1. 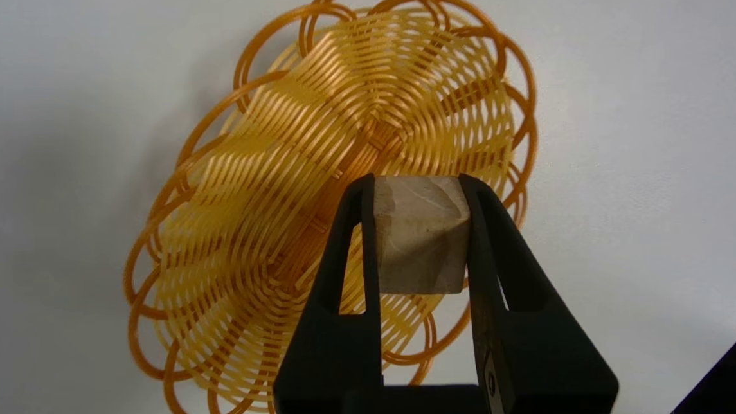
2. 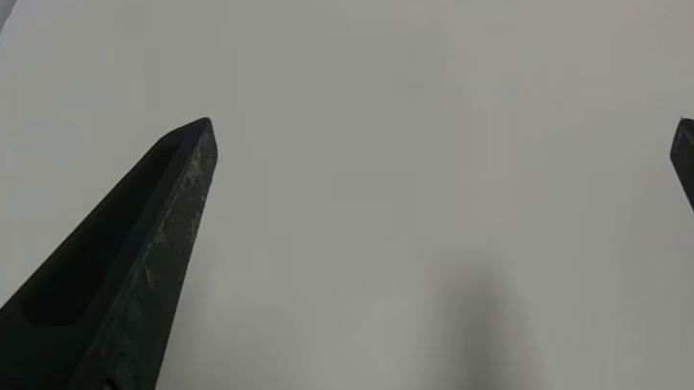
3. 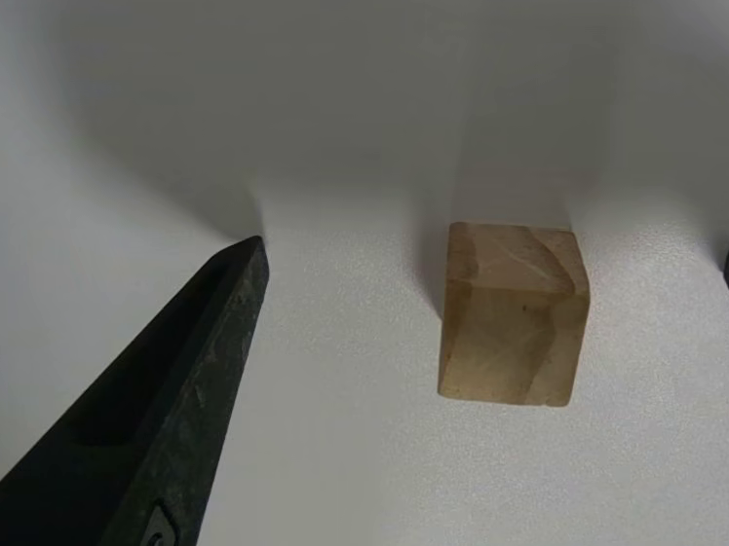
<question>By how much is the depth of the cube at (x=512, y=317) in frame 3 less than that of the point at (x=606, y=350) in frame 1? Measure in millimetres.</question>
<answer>139 mm.</answer>
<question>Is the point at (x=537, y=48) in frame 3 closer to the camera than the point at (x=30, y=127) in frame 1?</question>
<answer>Yes.</answer>
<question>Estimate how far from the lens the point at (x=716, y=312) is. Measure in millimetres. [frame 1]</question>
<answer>Approx. 253 mm.</answer>
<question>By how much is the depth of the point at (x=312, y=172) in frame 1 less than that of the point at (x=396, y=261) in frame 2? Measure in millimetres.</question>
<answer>53 mm.</answer>
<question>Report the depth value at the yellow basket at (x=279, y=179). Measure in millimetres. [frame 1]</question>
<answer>Approx. 175 mm.</answer>
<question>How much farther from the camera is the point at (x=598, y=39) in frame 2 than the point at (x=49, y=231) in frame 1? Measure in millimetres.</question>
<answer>71 mm.</answer>
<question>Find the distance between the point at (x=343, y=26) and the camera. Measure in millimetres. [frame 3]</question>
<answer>Approx. 115 mm.</answer>
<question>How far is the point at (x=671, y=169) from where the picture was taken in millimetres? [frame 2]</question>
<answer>Approx. 223 mm.</answer>
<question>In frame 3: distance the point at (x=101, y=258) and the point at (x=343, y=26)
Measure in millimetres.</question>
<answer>Approx. 76 mm.</answer>
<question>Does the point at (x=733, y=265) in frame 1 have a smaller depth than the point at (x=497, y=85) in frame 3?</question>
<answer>No.</answer>
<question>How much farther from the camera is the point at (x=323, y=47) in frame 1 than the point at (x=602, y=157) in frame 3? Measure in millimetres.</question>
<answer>37 mm.</answer>
